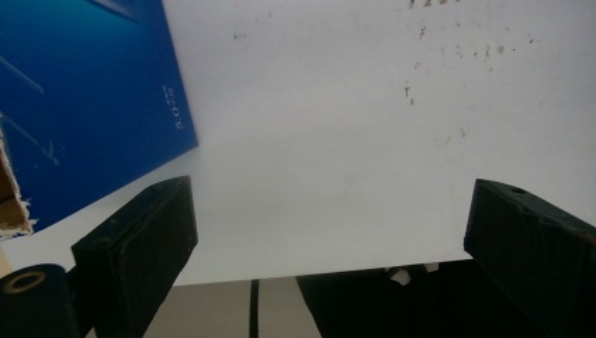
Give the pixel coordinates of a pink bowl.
I can't find the pink bowl in this picture.

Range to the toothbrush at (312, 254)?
I can't tell, because I don't see any toothbrush.

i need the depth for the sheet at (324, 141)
Relative to the camera, the sheet at (324, 141) sits at a depth of 262 mm.

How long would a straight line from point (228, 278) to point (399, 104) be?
The vector from point (228, 278) to point (399, 104) has a length of 228 mm.

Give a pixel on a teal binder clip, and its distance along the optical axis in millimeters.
I can't see the teal binder clip here.

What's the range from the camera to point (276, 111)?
Looking through the camera, point (276, 111) is about 257 mm away.

